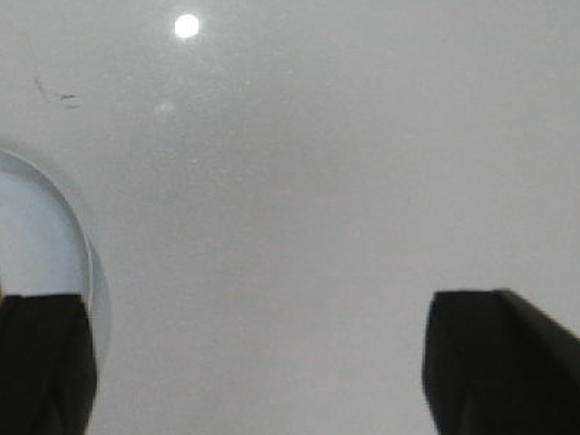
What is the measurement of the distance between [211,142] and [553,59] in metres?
0.218

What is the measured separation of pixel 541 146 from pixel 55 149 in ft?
0.975

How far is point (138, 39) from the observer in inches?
17.74

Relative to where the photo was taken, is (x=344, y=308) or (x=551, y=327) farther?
(x=344, y=308)

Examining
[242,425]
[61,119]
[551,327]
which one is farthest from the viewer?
[61,119]

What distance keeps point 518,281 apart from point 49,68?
0.314 meters

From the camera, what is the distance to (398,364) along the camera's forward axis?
0.413 metres

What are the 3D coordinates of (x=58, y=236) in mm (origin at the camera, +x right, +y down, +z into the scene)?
(-139, 12, 424)

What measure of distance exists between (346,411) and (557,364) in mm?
328

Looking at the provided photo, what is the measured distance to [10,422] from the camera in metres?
0.083

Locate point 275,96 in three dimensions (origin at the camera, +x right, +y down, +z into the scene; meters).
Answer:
(-0.009, -0.076, 0.444)

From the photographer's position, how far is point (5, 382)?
90mm

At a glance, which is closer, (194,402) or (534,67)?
(194,402)

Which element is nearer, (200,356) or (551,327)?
(551,327)

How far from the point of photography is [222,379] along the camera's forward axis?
41.0cm

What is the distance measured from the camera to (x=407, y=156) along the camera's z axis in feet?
1.435

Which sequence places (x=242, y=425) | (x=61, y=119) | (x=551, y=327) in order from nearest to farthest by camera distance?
1. (x=551, y=327)
2. (x=242, y=425)
3. (x=61, y=119)

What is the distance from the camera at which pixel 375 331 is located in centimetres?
41.7

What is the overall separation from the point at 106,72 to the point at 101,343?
0.552ft

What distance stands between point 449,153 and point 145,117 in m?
0.189

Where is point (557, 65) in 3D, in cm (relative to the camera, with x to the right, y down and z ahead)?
(16.5, -9.5, 45.0)

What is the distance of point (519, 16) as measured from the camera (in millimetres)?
457

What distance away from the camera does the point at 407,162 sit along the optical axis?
437mm
